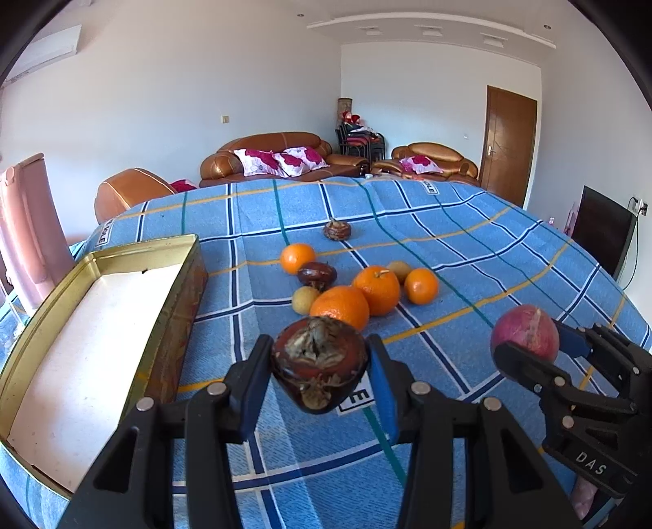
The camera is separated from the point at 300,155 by 269 cm.
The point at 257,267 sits 29 cm from the camera.
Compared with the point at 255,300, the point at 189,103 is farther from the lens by 160 cm.
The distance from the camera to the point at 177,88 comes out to 163 cm.
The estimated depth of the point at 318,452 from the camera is 12 cm.
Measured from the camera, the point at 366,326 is 21 cm away.
